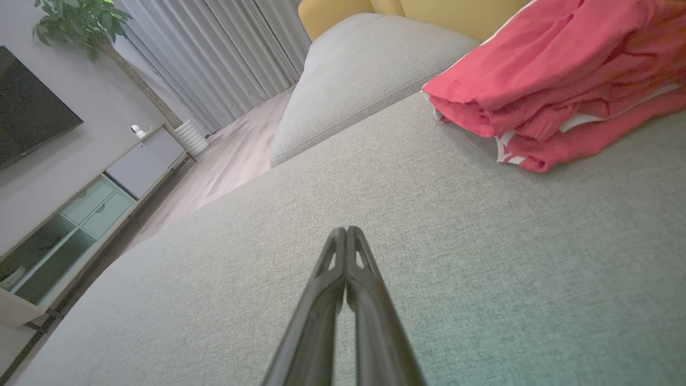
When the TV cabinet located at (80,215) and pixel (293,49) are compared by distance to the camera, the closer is the TV cabinet located at (80,215).
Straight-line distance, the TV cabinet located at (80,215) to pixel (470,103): 2.44 m.
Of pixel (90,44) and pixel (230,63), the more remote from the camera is pixel (230,63).
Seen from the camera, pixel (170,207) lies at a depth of 2.13 m.
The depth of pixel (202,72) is 3.36 m.
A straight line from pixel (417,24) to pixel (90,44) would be 3.35 m long.
